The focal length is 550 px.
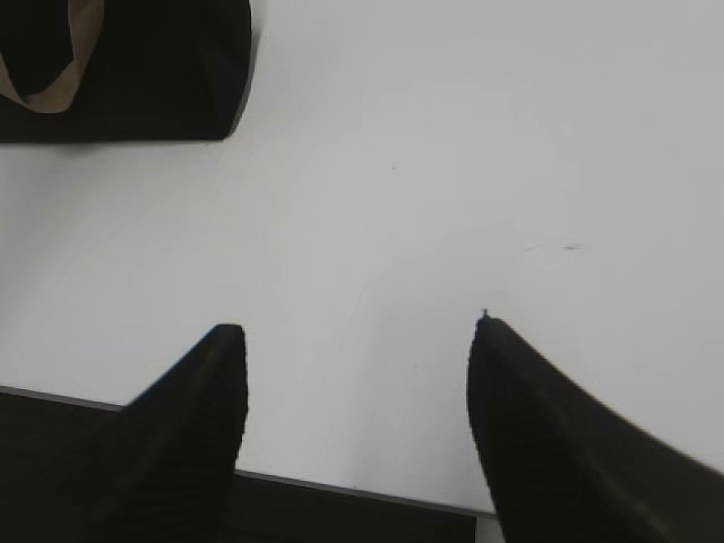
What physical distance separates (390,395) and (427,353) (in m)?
0.03

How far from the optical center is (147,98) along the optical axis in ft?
1.37

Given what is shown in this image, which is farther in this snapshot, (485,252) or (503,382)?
(485,252)

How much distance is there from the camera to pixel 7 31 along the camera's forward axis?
1.258ft

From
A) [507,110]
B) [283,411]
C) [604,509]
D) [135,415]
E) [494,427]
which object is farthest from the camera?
[507,110]

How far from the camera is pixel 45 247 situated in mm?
391

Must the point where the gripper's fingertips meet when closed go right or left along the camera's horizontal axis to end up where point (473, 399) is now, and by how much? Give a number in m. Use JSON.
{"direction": "right", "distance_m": 0.024}

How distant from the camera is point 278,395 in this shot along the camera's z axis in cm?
32.4

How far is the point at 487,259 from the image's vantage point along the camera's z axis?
0.36 m

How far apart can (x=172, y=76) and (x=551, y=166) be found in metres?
0.28

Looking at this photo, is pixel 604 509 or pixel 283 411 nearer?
pixel 604 509

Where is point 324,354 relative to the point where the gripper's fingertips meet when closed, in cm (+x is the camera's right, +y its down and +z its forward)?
(-2.3, 3.7, 21.5)

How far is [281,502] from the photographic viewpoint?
11.68 inches

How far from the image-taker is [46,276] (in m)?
0.38

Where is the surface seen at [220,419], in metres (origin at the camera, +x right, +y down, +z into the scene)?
(-0.026, 0.030, 0.100)

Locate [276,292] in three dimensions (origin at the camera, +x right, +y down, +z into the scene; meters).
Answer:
(-0.057, 0.027, 0.361)

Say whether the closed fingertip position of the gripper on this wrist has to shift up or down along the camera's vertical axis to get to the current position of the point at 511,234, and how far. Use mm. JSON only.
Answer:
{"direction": "up", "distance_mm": 36}

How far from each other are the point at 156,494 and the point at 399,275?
29.6 cm

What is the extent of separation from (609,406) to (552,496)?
0.26 meters

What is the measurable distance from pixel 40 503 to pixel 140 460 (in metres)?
0.01

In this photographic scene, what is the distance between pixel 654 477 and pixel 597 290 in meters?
0.30

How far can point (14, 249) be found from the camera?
0.39 meters

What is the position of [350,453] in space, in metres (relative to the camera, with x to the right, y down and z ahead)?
(-0.008, 0.111, 0.305)

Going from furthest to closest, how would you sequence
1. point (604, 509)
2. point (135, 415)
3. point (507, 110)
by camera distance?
point (507, 110) → point (135, 415) → point (604, 509)

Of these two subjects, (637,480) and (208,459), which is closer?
(637,480)

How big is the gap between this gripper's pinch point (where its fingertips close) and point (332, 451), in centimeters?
20.4

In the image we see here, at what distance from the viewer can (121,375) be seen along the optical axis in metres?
0.34
